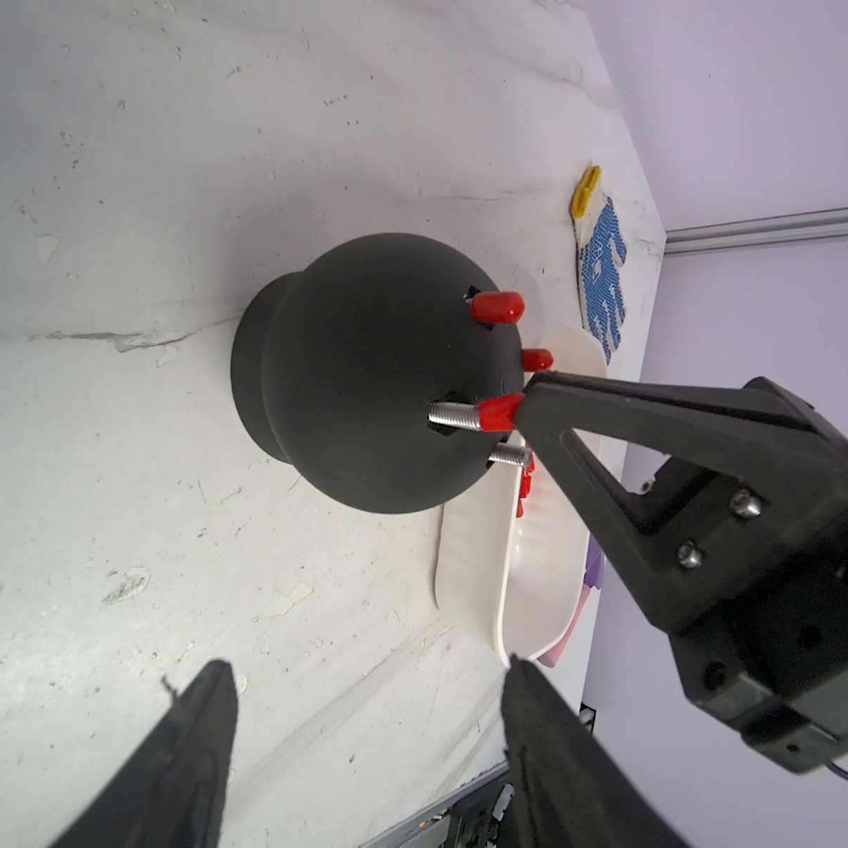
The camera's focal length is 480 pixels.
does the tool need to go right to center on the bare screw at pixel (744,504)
yes
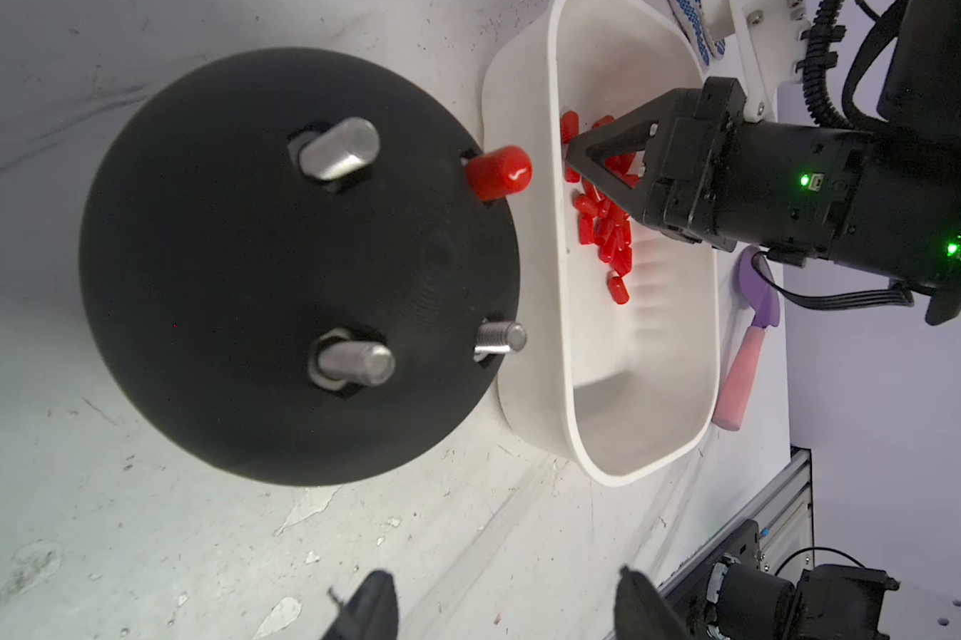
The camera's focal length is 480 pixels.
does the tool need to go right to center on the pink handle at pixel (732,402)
yes
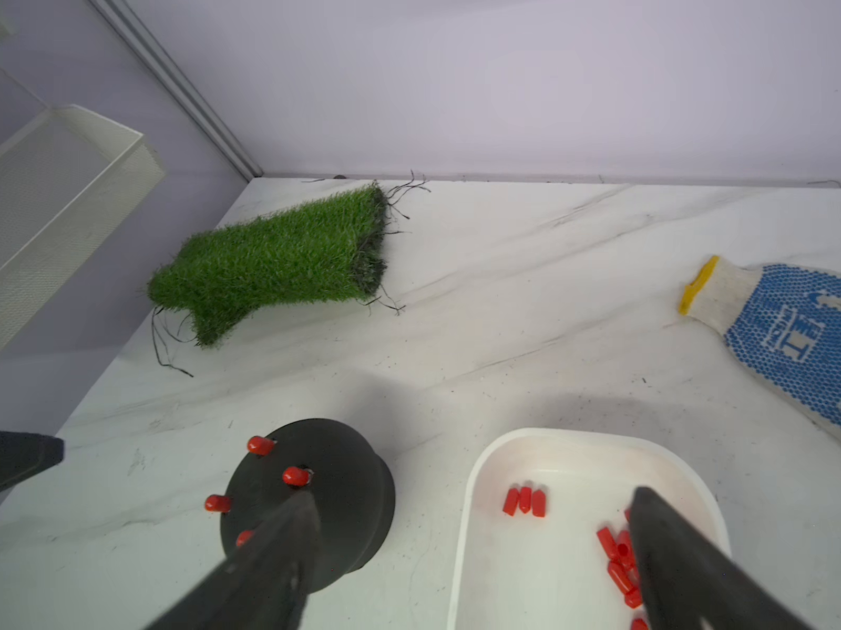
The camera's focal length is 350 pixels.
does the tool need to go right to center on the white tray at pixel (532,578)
yes
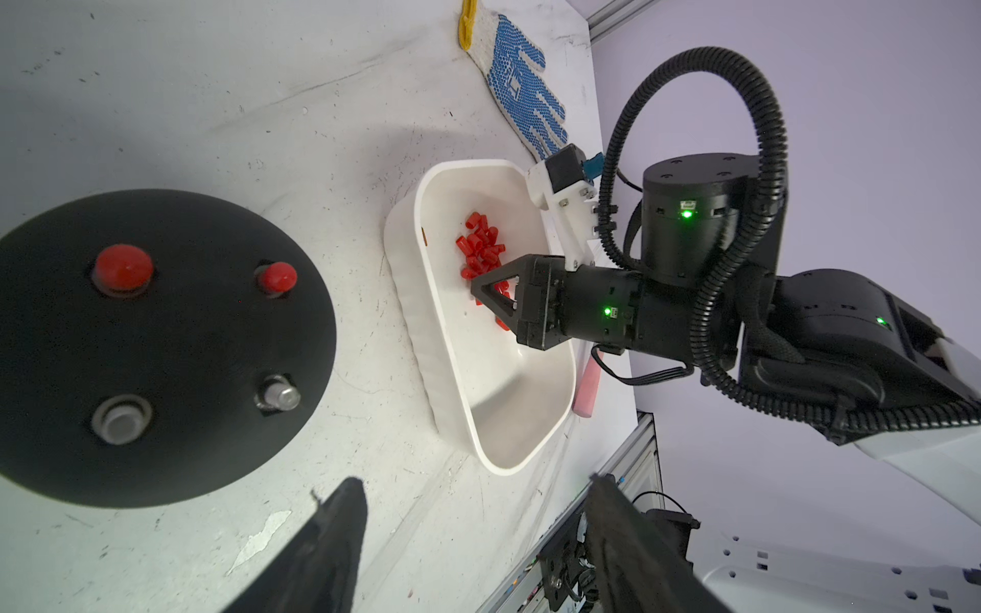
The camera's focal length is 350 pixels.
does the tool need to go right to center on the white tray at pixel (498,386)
yes
